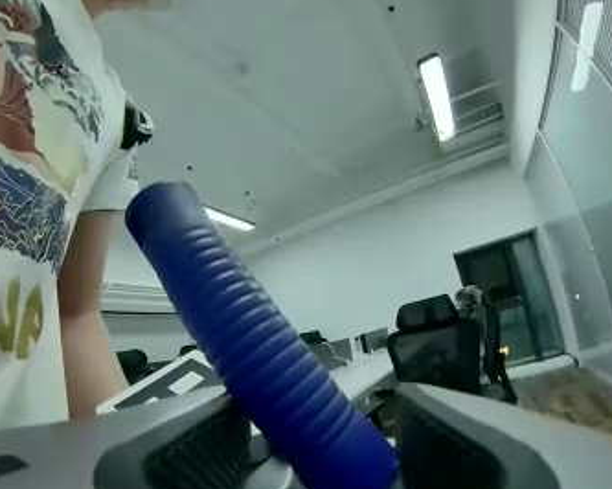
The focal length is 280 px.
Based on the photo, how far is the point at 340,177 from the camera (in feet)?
14.679

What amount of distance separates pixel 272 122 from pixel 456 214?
9.209ft

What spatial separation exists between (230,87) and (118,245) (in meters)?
2.902

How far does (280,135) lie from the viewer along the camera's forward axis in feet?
11.109

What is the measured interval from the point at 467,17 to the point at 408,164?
2134 millimetres

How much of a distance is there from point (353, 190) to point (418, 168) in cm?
107.7

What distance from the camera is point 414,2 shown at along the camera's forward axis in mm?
2072

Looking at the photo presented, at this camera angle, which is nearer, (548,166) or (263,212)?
(548,166)

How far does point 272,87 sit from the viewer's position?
9.238 ft

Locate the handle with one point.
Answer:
(261, 352)

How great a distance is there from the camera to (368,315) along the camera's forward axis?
13.541 feet

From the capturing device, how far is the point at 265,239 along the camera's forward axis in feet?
17.058

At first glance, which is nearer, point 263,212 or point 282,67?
point 282,67

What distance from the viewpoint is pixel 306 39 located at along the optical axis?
2.354 metres

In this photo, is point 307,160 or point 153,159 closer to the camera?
point 153,159

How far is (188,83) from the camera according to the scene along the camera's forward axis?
251.8 cm

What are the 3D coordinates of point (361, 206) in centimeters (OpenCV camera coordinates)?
(86.0, -59.3, 427.0)

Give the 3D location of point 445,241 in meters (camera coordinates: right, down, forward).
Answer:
(1.998, -0.047, 3.706)
